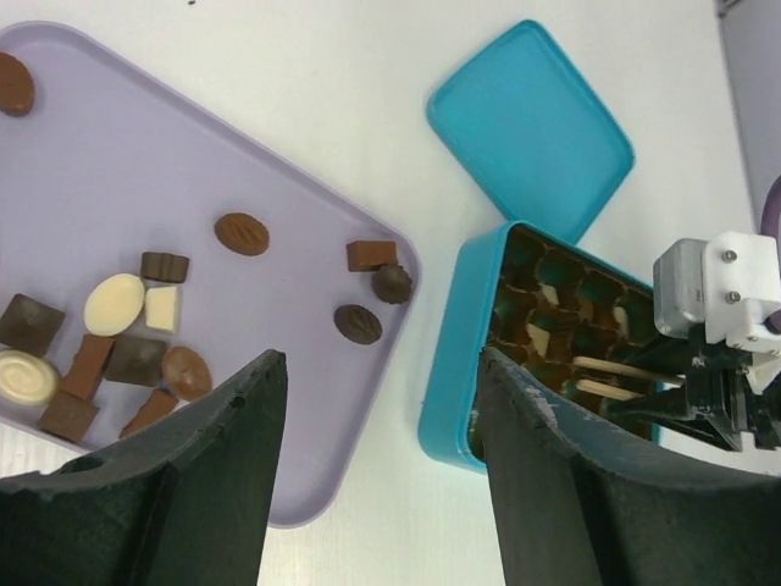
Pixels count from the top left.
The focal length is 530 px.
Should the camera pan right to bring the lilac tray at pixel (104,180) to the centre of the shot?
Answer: no
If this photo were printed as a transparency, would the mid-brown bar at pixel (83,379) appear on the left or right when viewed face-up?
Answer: left
